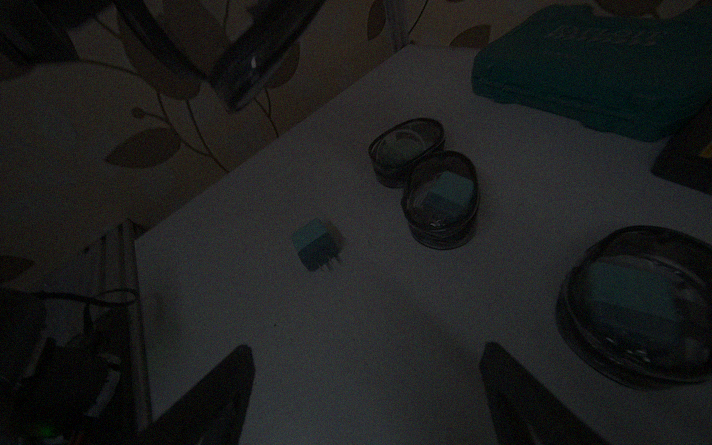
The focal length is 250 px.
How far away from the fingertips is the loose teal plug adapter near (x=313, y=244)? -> Around 0.189 m
